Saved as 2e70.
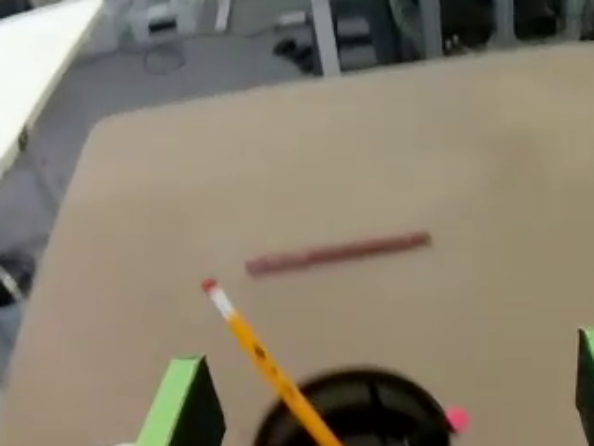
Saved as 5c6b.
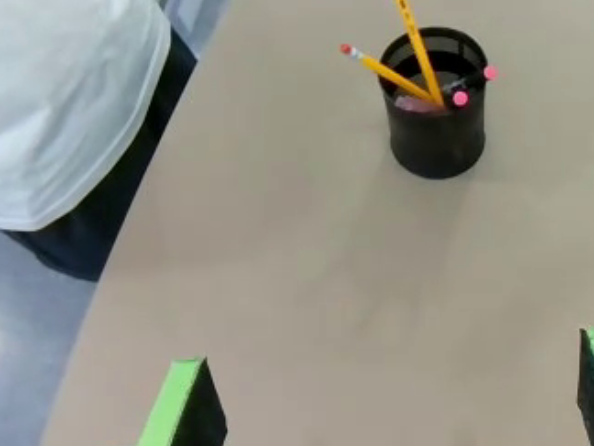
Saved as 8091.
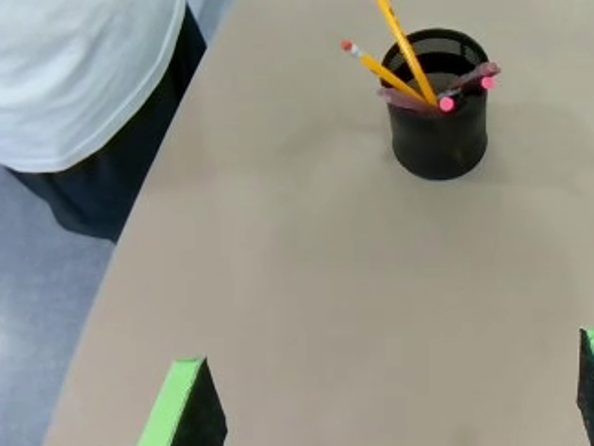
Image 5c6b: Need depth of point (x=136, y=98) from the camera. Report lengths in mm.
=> 780 millimetres
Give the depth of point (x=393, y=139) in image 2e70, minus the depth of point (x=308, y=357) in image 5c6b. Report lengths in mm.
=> 103 millimetres
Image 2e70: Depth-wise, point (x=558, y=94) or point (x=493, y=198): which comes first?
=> Point (x=493, y=198)
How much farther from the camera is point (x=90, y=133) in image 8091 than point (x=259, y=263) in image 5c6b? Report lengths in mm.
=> 165 millimetres
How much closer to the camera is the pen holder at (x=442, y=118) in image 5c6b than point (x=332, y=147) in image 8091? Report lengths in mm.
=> 118 millimetres
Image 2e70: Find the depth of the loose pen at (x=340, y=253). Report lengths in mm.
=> 501 millimetres
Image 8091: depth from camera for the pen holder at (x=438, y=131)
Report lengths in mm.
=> 484 millimetres
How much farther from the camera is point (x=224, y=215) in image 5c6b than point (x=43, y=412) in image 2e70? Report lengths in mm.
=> 149 millimetres
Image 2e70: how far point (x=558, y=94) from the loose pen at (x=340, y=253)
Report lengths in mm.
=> 306 millimetres
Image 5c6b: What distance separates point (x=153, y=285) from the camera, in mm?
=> 567 millimetres
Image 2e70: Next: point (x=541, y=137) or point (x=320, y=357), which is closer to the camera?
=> Point (x=320, y=357)
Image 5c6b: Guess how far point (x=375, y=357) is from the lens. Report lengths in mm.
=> 502 millimetres
